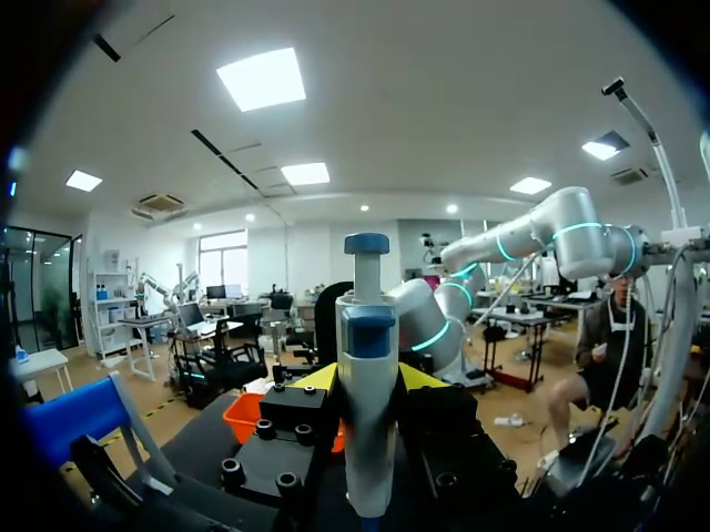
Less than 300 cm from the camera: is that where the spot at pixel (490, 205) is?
Nope
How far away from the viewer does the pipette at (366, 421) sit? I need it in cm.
9.4 cm from the camera.
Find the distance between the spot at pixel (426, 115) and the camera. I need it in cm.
Its depth is about 181.4 cm.
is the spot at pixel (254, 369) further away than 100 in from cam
Nope
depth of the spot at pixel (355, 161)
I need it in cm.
Close to 278.0 cm.
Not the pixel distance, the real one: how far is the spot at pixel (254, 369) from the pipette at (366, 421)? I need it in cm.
Estimated: 178.8 cm.
